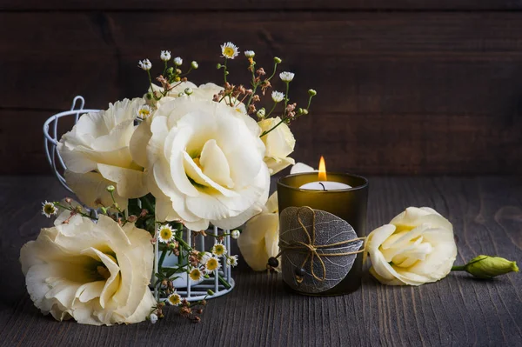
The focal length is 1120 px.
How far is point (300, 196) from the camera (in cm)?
81.3
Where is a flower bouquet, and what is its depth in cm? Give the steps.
Pixel: (158, 194)
Endpoints: (51, 314), (278, 58)
Size in the image = √((278 - 51)² + (314 - 58)²) = 342 px
Physical size ≈ 23.6 cm
Depth = focal length · physical size / size in the image = 1120 · 23.6 / 342 = 77.3 cm
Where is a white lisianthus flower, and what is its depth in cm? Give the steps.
Pixel: (204, 163)
Endpoints: (157, 110), (252, 215)
Size in the image = √((252 - 157)² + (215 - 110)²) = 142 px
Physical size ≈ 9.6 cm
Depth = focal length · physical size / size in the image = 1120 · 9.6 / 142 = 75.7 cm
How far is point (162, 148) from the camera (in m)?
0.75
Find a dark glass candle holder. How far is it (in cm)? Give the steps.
Pixel: (334, 206)
Endpoints: (316, 172), (350, 292)
Size in the image = √((350 - 316)² + (292 - 172)²) = 125 px
Physical size ≈ 9.1 cm
Depth = focal length · physical size / size in the image = 1120 · 9.1 / 125 = 81.5 cm
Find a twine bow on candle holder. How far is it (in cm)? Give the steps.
Pixel: (312, 249)
Endpoints: (269, 259), (364, 247)
Size in the image = √((364 - 269)² + (259 - 247)²) = 96 px
Physical size ≈ 7.0 cm
Depth = focal length · physical size / size in the image = 1120 · 7.0 / 96 = 81.7 cm
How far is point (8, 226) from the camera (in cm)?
103.2
